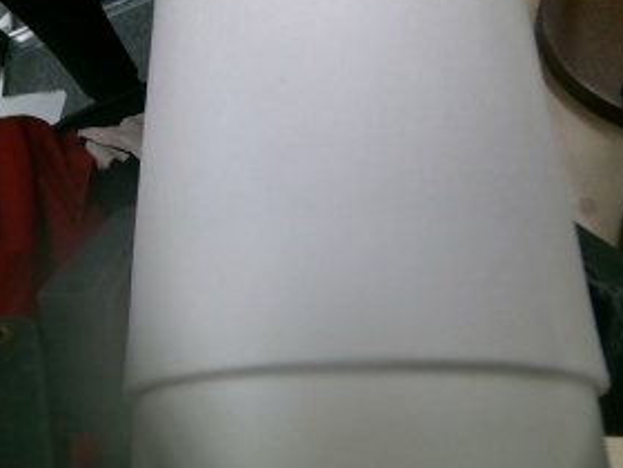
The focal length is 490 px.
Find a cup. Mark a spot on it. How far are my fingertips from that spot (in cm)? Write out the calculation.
Where the fingertips would meet: at (326, 228), depth: about 11.2 cm
Cup: at (357, 190), depth: about 5.7 cm
Forward = object depth - fingertip depth = 5.7 - 11.2 = -5.5 cm
Right of the fingertips: about -0.1 cm
Down from the fingertips: about -0.8 cm
Distance = sqrt(forward^2 + right^2 + down^2) = sqrt((-5.5)^2 + (-0.1)^2 + (-0.8)^2) = 5.6 cm
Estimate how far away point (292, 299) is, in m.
0.05
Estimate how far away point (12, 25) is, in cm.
151.1
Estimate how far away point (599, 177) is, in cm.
17.7
